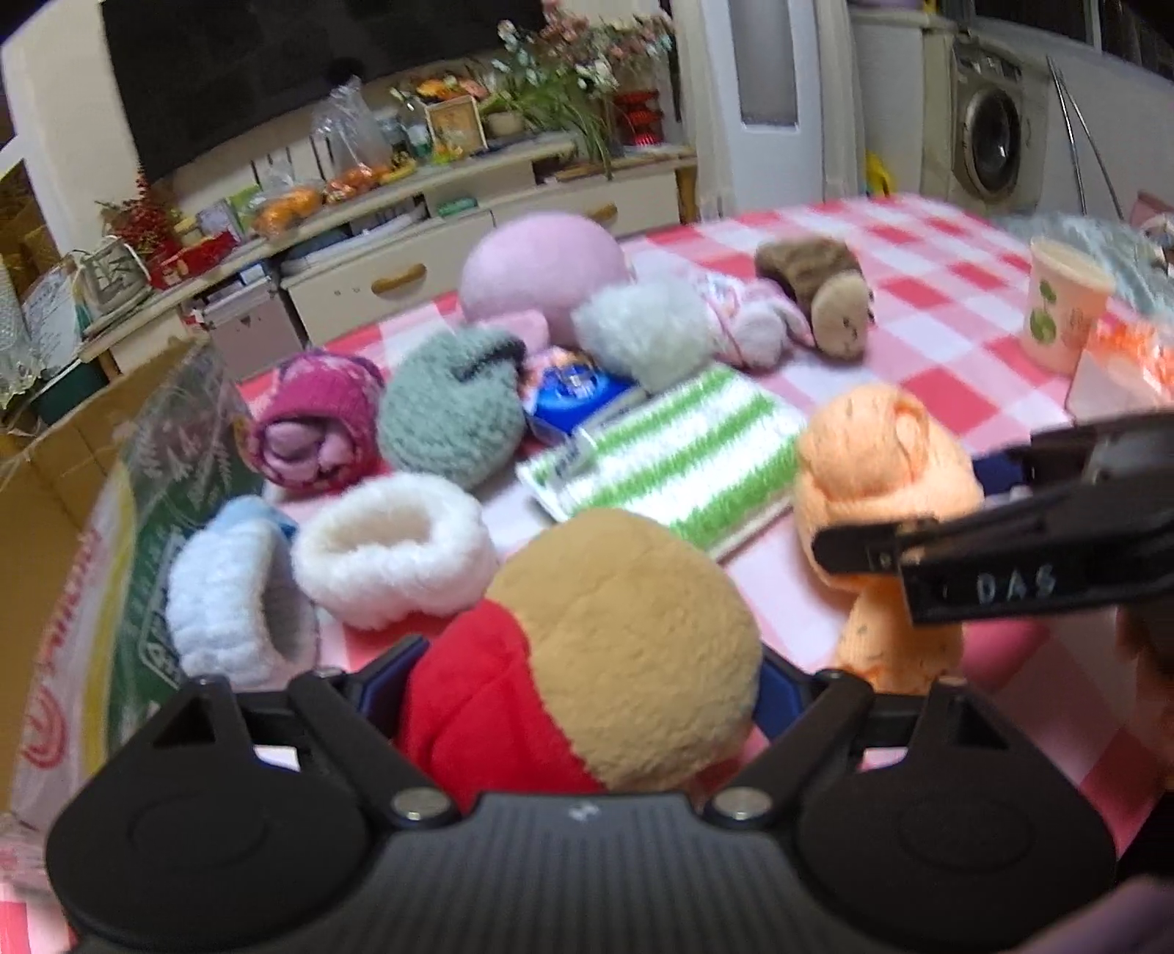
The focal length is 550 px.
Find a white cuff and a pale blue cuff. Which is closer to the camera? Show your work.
White cuff: pixel (397, 547), depth ~ 19.5 cm
Pale blue cuff: pixel (221, 602), depth ~ 16.6 cm
Depths: 16.6 < 19.5
Closer: pale blue cuff
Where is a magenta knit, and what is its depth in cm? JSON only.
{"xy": [316, 419], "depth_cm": 26.6}
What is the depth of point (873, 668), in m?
0.160
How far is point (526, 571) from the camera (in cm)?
12.0
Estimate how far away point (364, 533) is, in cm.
20.9
